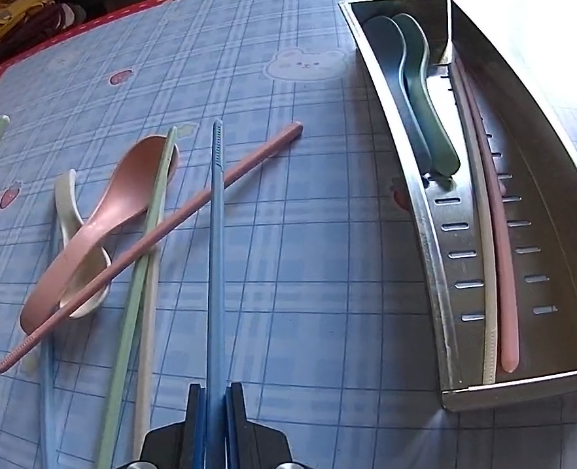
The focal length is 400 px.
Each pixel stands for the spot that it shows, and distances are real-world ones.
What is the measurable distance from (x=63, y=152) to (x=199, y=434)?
0.303m

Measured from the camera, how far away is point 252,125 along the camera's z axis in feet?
0.875

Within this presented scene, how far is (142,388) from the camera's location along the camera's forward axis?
0.167m

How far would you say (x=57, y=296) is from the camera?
187 millimetres

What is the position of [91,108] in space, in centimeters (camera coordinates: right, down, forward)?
(-18.0, -12.7, 33.8)

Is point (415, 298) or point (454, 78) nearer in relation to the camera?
point (415, 298)

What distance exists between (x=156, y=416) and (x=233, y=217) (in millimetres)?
114

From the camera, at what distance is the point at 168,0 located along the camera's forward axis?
0.465m

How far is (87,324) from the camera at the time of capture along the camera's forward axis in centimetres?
20.1

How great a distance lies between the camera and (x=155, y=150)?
0.243 metres

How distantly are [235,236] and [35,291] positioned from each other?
115 millimetres

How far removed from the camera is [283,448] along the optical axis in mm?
87

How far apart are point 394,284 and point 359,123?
0.373ft

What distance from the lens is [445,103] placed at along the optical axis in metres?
0.246

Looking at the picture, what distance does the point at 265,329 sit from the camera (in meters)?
0.182

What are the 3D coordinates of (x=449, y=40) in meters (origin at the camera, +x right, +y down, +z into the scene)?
(0.138, -0.161, 0.287)

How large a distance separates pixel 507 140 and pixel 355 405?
0.590ft

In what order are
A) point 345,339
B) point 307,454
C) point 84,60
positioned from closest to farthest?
point 307,454
point 345,339
point 84,60

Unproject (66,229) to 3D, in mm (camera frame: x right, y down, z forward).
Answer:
(-137, -6, 224)

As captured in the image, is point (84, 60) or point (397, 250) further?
point (84, 60)

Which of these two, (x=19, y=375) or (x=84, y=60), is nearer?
(x=19, y=375)

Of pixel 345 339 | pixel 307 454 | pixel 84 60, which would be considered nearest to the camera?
pixel 307 454

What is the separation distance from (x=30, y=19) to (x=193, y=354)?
849mm
